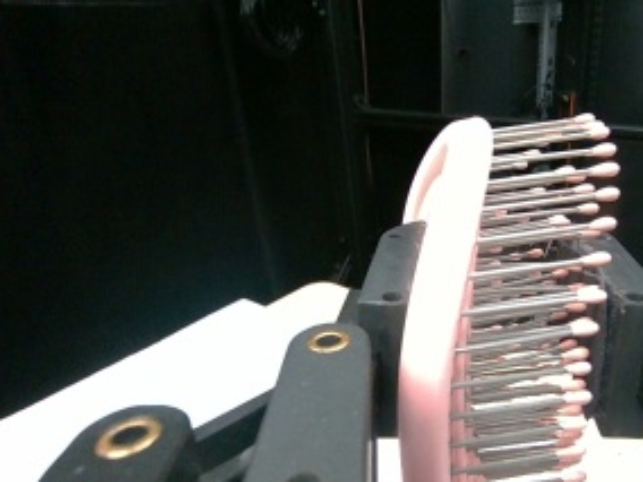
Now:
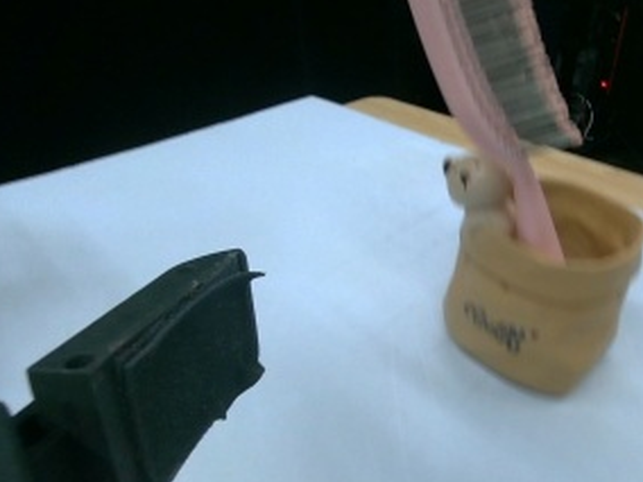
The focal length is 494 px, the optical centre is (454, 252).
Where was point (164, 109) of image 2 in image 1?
[104, 283]
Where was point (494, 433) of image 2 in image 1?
out of view
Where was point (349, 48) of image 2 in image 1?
[303, 193]
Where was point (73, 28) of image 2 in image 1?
[2, 219]
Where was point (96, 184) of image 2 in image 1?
out of view
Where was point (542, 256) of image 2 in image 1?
out of view
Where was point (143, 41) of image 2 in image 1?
[81, 220]
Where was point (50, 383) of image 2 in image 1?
on the gripper
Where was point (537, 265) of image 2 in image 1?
out of view
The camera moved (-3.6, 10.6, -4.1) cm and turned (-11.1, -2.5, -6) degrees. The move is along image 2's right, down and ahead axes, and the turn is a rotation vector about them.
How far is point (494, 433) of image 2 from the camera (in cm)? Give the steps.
In image 1: out of view, so can't triangulate
Estimated depth ≈ 21.1 cm
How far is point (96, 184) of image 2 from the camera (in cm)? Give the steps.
In image 1: out of view, so can't triangulate
Estimated depth ≈ 38.3 cm
